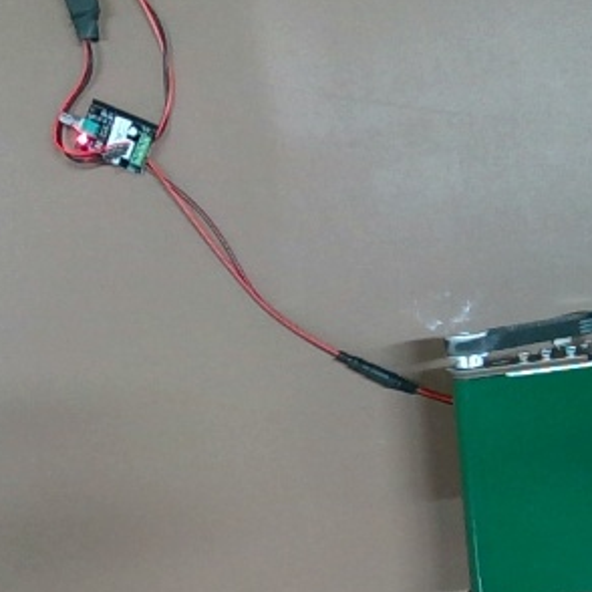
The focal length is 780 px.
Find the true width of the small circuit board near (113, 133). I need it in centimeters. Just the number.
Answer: 3.4
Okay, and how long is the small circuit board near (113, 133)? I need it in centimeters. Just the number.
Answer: 5.0
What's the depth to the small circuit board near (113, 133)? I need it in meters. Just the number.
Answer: 0.533
